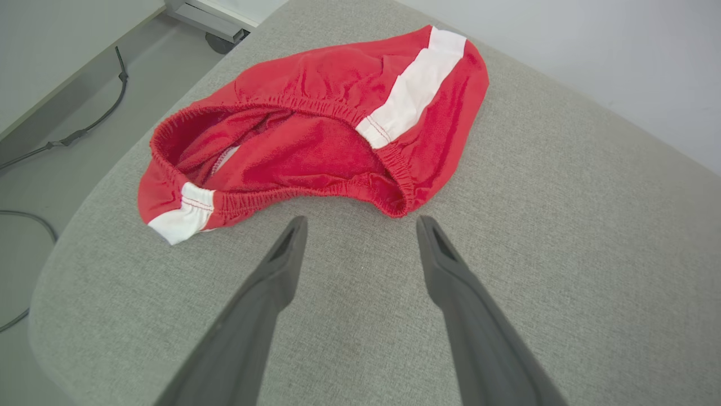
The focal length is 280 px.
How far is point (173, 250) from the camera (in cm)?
19.0
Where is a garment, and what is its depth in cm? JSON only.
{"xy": [341, 120], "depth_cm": 19.5}
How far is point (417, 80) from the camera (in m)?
0.24
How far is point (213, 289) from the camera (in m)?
0.18
